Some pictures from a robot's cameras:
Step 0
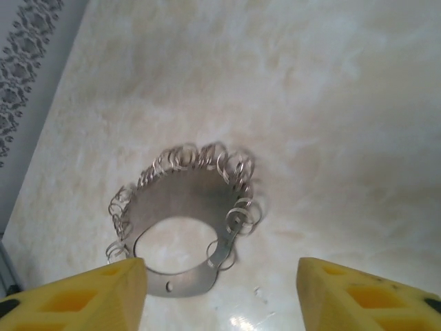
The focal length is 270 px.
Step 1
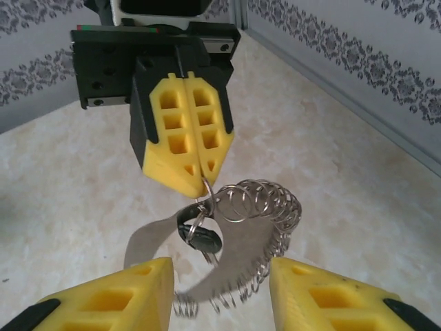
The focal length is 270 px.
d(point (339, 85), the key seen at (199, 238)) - 55.8 cm
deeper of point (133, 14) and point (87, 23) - point (87, 23)
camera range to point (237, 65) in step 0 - 25.8 cm
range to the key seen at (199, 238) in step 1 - 15.8 cm
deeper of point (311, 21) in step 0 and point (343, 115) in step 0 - point (311, 21) in step 0
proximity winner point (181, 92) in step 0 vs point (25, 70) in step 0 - point (181, 92) in step 0
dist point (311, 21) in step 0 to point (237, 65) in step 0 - 7.3 cm
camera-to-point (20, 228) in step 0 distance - 52.7 cm
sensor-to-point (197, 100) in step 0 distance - 28.3 cm
